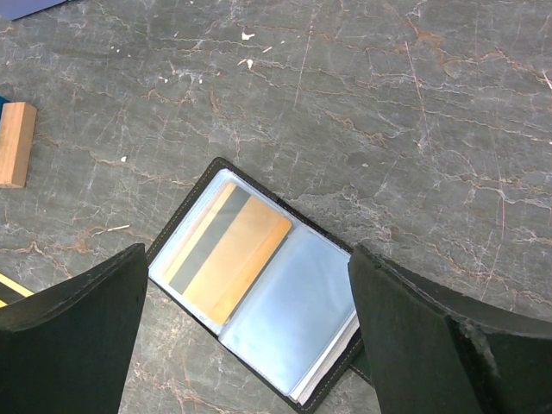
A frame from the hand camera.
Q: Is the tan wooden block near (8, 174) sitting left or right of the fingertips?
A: left
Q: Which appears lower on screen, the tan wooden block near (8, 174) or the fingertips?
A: the fingertips
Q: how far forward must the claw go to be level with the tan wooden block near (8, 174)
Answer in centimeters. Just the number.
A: 13.8
